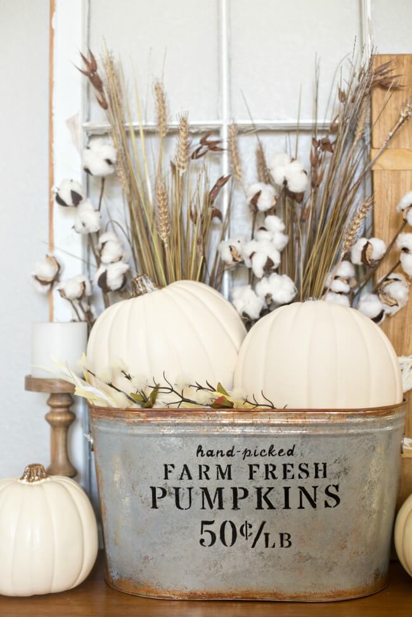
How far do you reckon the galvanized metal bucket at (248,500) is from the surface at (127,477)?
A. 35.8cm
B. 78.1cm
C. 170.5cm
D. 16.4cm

D. 16.4cm

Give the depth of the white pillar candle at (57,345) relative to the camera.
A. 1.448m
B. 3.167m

A. 1.448m

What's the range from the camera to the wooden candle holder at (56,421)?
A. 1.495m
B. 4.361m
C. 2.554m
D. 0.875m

A. 1.495m

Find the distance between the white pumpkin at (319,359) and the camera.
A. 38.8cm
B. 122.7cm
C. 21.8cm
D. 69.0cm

B. 122.7cm

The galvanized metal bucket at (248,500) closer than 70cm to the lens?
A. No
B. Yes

A. No

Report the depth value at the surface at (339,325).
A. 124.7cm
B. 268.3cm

A. 124.7cm

